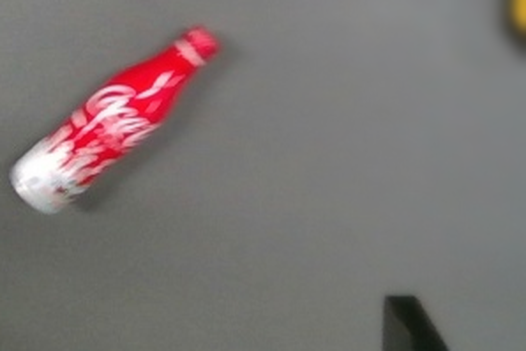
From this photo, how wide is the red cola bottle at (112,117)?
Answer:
5.2 centimeters
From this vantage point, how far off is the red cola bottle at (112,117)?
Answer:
52.5 centimeters
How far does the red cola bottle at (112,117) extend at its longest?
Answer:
19.6 centimeters
